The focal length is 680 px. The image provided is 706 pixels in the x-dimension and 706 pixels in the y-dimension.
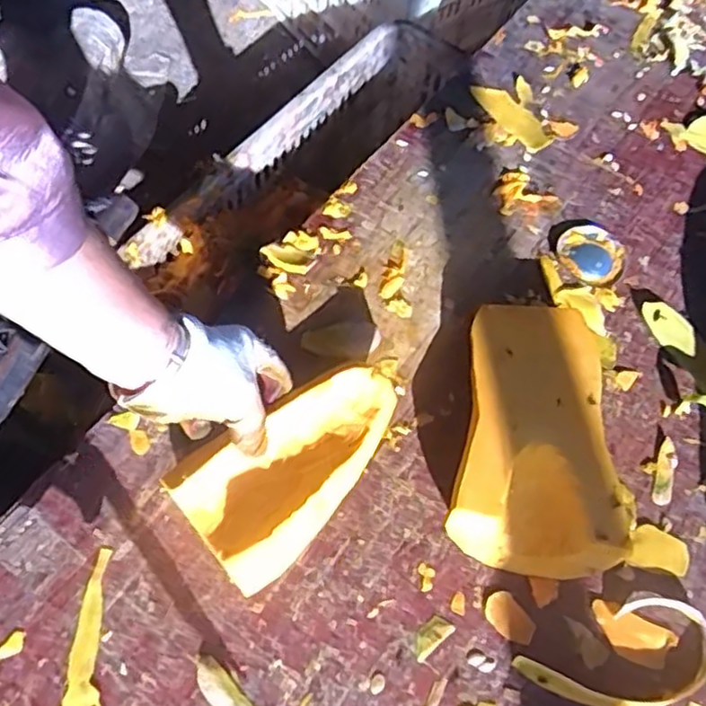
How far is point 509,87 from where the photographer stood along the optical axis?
741 millimetres

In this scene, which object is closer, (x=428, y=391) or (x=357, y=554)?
(x=357, y=554)

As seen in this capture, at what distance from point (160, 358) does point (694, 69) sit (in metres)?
0.705

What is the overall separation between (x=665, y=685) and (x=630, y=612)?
0.051 meters

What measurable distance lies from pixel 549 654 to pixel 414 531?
124 millimetres

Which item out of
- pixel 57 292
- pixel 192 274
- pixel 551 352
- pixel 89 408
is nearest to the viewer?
pixel 57 292

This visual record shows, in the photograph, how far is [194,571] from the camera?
1.591 ft

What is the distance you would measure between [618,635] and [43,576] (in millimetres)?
409

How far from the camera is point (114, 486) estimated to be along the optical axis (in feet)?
1.667

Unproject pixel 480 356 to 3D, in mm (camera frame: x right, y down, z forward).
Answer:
(98, 2, 523)

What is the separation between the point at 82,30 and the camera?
1132 mm

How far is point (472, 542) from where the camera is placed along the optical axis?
1.535 feet

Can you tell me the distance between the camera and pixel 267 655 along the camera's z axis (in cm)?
46.4

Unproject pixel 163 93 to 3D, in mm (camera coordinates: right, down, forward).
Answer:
(-342, -466, 1216)

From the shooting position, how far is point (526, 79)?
74.9 centimetres

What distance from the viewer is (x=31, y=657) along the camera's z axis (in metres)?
0.452

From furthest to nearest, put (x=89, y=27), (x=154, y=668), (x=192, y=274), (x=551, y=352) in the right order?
(x=89, y=27)
(x=192, y=274)
(x=551, y=352)
(x=154, y=668)

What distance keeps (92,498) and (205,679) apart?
0.504 ft

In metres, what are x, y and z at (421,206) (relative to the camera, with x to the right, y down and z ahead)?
(0.066, -0.142, 0.653)

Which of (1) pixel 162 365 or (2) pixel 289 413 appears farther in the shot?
(2) pixel 289 413

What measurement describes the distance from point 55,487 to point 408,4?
2.854ft

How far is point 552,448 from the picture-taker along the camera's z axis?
0.475 m

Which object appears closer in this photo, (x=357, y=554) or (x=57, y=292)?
(x=57, y=292)
